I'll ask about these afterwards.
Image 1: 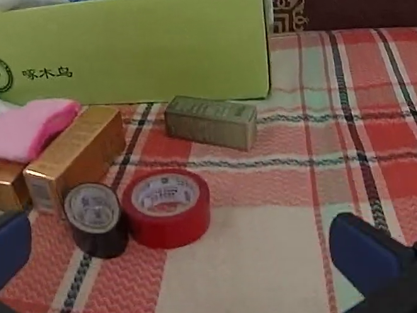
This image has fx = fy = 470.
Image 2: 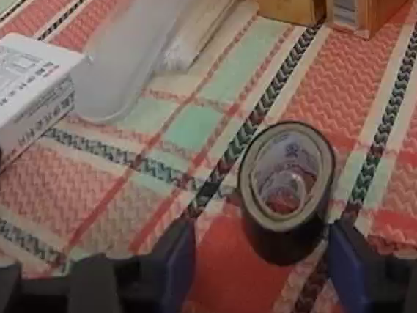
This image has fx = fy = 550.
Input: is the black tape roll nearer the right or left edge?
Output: right
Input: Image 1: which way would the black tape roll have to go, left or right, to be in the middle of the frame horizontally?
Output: right
